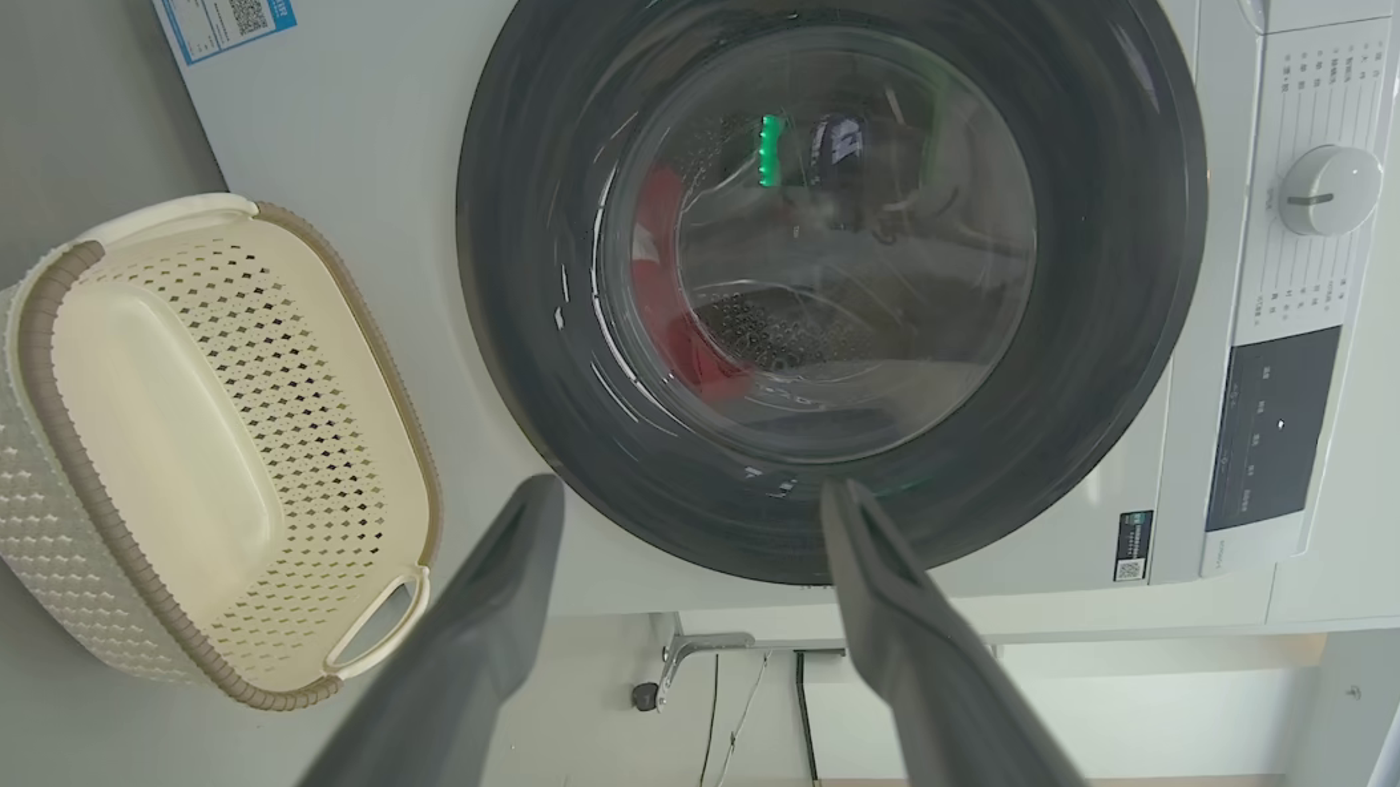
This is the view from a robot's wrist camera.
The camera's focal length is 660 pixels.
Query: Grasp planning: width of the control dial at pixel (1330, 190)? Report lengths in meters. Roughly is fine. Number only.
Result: 0.05
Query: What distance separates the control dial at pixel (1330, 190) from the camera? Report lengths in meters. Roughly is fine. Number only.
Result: 0.34
